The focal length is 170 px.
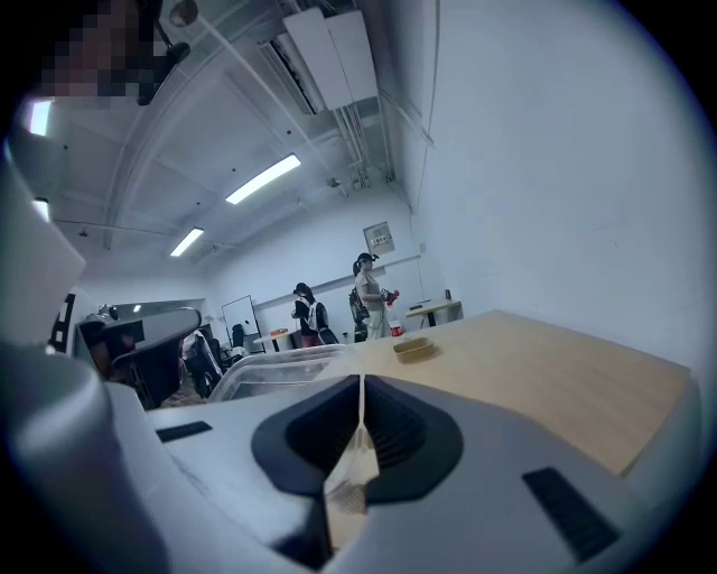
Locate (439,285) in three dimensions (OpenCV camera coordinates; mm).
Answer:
(1162, -51, 2391)

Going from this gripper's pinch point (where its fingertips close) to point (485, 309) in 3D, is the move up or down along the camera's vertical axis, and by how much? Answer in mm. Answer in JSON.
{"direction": "down", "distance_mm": 110}

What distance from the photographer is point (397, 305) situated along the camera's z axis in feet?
10.090

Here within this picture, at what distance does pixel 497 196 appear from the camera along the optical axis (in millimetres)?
640

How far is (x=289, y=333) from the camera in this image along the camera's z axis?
2.872 m

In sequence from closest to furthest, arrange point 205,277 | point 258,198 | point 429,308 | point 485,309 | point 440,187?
point 485,309 → point 440,187 → point 429,308 → point 258,198 → point 205,277

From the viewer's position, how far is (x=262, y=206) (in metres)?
2.978

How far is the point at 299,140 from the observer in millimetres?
1876

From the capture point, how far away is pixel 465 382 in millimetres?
391

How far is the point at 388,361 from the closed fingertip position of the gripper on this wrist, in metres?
0.656

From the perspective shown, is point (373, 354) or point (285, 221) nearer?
point (373, 354)

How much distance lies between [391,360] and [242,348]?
358.7 cm

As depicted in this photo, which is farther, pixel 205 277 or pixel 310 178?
pixel 205 277

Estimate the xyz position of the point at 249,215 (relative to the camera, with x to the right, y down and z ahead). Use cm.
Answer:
(-243.0, -157.2, 306.3)

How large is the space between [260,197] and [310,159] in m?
1.238

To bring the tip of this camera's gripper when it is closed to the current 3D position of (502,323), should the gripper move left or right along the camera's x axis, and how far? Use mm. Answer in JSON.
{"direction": "right", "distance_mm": 702}

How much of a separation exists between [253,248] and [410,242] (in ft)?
11.417

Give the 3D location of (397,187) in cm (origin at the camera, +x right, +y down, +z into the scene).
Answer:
(66.4, -191.9, 288.4)

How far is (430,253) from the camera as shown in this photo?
2.448 m

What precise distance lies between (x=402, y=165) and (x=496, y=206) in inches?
83.45

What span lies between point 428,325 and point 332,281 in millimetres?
2013

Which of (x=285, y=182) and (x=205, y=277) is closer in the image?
(x=285, y=182)

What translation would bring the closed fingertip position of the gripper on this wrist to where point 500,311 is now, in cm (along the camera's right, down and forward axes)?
(87.0, 8.7, 77.0)

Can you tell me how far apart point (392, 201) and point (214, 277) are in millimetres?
4997

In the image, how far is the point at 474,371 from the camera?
0.425 m

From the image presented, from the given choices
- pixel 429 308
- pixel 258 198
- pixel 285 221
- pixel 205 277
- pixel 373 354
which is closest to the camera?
pixel 373 354

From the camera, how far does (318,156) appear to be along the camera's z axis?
1.902 m
